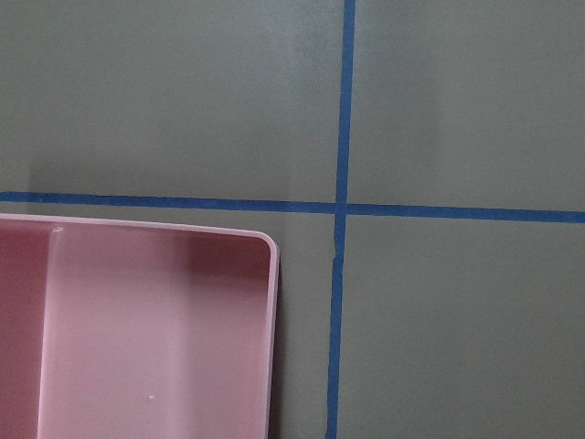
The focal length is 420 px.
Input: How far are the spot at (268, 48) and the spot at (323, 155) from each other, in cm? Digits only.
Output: 11.5
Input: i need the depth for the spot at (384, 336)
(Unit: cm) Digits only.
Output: 38.8
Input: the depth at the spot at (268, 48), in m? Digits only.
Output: 0.400
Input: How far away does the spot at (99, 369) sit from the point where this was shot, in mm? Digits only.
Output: 406
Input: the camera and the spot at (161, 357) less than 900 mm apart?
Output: Yes
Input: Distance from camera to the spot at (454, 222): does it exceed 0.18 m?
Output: Yes
